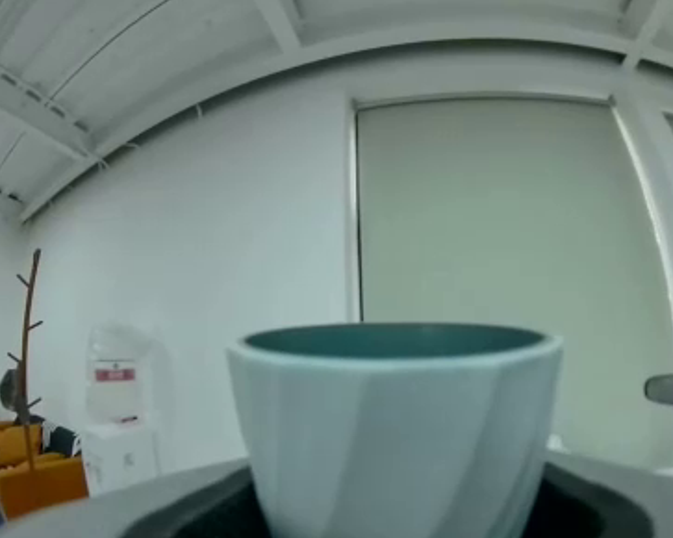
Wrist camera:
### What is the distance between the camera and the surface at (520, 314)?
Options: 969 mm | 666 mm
969 mm

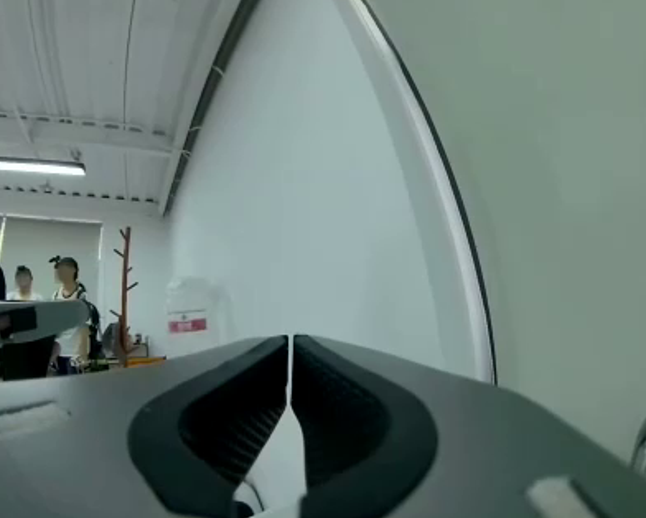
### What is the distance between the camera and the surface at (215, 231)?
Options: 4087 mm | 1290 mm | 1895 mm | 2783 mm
1290 mm

